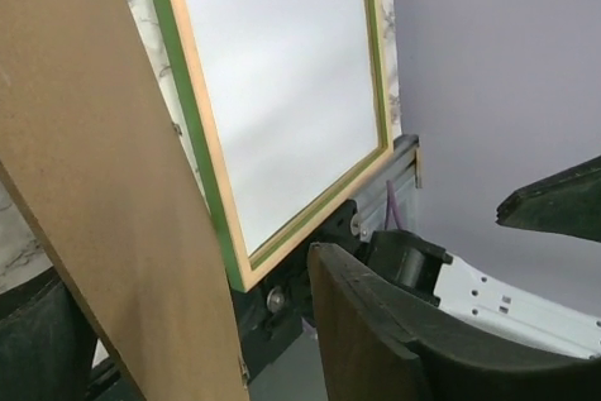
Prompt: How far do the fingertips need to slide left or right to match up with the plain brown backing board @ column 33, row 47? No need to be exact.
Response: 4 centimetres left

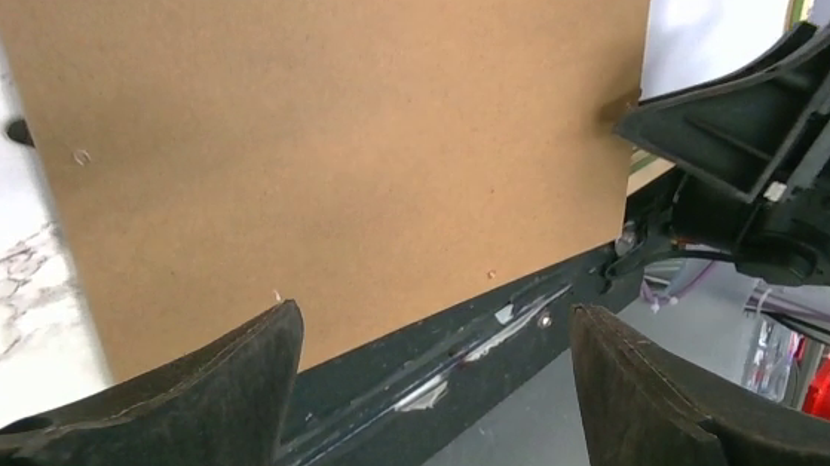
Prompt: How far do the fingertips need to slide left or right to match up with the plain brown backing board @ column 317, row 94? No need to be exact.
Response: 5 centimetres left

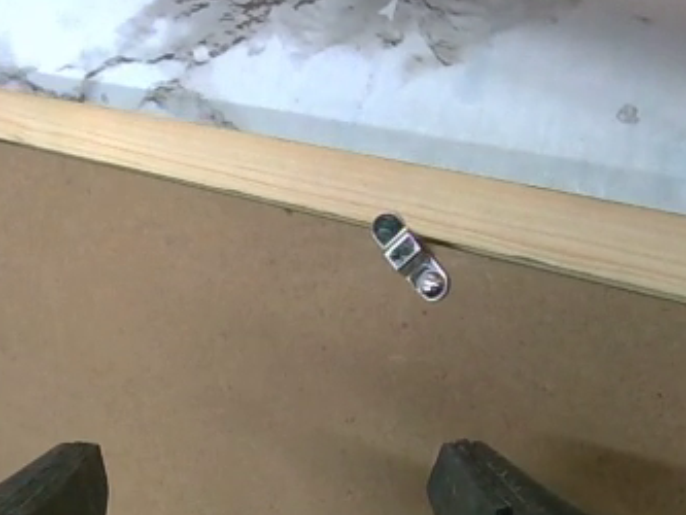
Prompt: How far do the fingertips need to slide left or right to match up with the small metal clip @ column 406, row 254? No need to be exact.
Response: 3 centimetres right

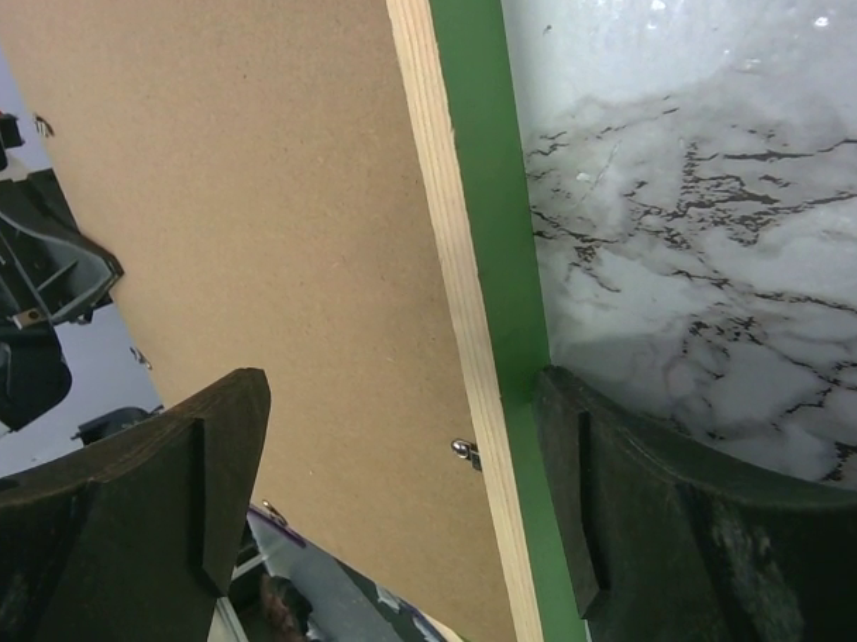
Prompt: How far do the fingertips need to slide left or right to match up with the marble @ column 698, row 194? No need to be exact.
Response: 6 centimetres right

